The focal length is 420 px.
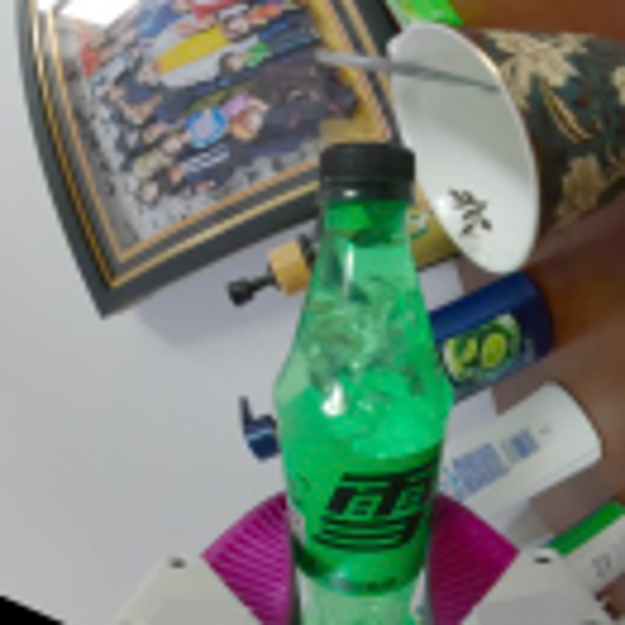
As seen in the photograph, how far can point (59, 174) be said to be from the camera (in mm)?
335

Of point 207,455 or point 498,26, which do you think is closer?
point 498,26

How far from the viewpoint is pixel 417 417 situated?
9.1cm

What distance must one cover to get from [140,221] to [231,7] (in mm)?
221

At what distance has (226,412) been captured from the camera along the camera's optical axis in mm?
467

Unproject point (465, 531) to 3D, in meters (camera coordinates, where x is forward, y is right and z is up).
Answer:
(0.103, 0.043, -0.063)

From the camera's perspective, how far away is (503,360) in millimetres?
277

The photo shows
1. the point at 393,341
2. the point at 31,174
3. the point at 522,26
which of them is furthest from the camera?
the point at 31,174

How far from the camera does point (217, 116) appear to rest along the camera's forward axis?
13.08 inches

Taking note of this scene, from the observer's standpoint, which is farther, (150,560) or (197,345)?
(150,560)

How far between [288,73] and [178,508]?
51.7cm

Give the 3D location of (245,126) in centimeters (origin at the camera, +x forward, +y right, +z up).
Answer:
(33.3, -6.1, 16.0)

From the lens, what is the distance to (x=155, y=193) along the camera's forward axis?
1.185ft

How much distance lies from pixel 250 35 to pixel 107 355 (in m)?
0.367

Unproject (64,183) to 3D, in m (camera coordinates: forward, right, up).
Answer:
(0.339, -0.245, 0.127)

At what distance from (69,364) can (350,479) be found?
46.6cm

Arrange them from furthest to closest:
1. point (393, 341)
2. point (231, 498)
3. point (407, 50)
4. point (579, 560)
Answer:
point (231, 498) → point (579, 560) → point (407, 50) → point (393, 341)

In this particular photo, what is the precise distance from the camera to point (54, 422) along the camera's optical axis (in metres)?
0.456

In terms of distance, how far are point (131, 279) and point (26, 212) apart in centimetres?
20.1

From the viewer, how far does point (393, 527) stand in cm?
9.7

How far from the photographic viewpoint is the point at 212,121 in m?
0.334

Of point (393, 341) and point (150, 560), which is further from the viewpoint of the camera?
point (150, 560)

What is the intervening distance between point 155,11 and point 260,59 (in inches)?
5.28
